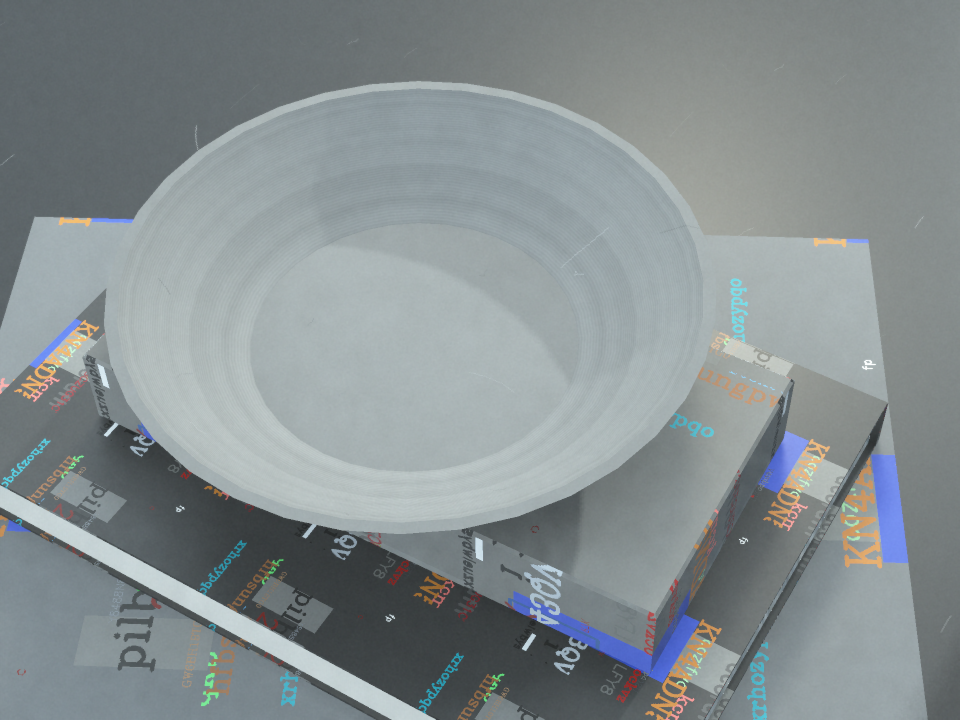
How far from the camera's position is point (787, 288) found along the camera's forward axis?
1.666ft

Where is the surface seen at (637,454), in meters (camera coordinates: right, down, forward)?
(0.037, 0.022, 0.417)

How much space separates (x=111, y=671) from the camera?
0.429m

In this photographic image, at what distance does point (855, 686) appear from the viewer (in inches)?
16.67

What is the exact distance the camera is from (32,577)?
1.468 feet

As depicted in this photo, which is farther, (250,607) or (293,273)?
(293,273)

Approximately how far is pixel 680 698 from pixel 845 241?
17.4 cm

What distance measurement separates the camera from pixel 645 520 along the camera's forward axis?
0.404 meters

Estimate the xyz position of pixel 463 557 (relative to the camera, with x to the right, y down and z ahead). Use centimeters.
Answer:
(-0.4, 4.6, 41.2)

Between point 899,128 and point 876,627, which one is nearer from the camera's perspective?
point 876,627

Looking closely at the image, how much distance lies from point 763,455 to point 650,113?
0.198 m

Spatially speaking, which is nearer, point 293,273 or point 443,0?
point 293,273

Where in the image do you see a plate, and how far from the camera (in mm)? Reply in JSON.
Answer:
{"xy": [410, 307], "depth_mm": 443}

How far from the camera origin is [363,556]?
0.429m

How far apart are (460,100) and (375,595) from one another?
133mm

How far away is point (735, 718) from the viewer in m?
0.418

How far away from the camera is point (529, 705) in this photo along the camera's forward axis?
1.319 feet

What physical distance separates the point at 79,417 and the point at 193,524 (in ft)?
0.157
